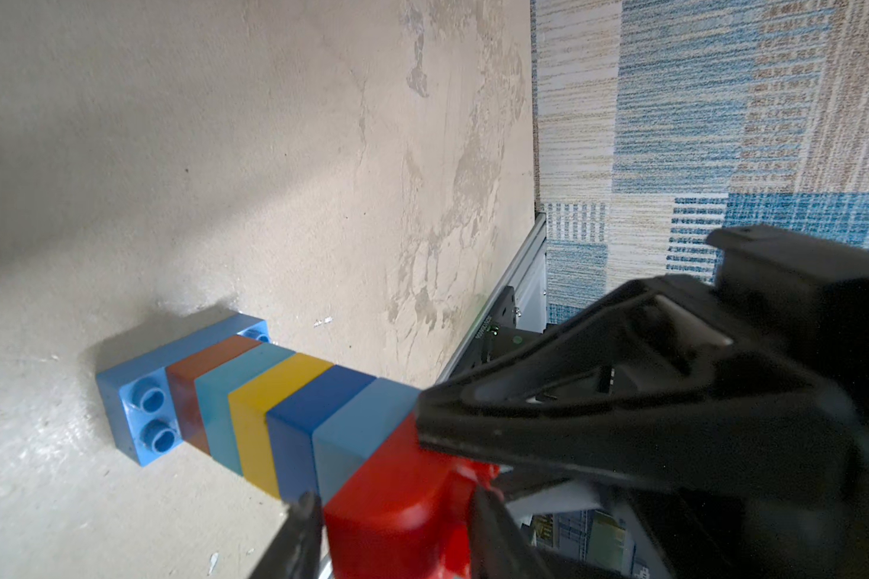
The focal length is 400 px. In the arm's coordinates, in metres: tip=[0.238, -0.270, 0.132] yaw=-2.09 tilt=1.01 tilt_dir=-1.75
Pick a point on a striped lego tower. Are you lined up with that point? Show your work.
Striped lego tower: at (244, 410)
Where the gripper would land if it went straight down: (296, 461)
Offset right in the picture ≈ 0.002 m
Offset up in the picture ≈ 0.006 m
Picture right, in the arm's axes = (cos(yaw), sin(yaw)) = (cos(-2.09), sin(-2.09)) = (-0.496, -0.868)
Picture up, in the arm's axes = (-sin(yaw), cos(yaw)) = (0.868, -0.496)
Move = offset right * picture right + offset up * picture up = 0.002 * (-0.496, -0.868) + 0.006 * (0.868, -0.496) = (0.004, -0.005) m
Goal = tip + move = (0.238, -0.270) + (0.004, -0.005) = (0.242, -0.275) m
Distance to move = sqrt(0.004^2 + (-0.005)^2) = 0.006 m
Lined up (within 0.02 m)? 0.006 < 0.02, so yes
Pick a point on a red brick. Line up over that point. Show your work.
Red brick: at (390, 532)
Where the gripper would land if it went straight down: (296, 461)
Offset right in the picture ≈ -0.010 m, after correcting for the viewing angle (in raw pixels, the point is right of the landing spot)
Offset up in the picture ≈ 0.003 m
Picture right, in the arm's axes = (cos(yaw), sin(yaw)) = (cos(-2.09), sin(-2.09)) = (-0.496, -0.868)
Picture up, in the arm's axes = (-sin(yaw), cos(yaw)) = (0.868, -0.496)
Move = offset right * picture right + offset up * picture up = -0.010 * (-0.496, -0.868) + 0.003 * (0.868, -0.496) = (0.008, 0.007) m
Goal = tip + move = (0.238, -0.270) + (0.008, 0.007) = (0.246, -0.263) m
Distance to move = sqrt(0.008^2 + 0.007^2) = 0.011 m
Lined up already (within 0.02 m)? 0.011 < 0.02, so yes
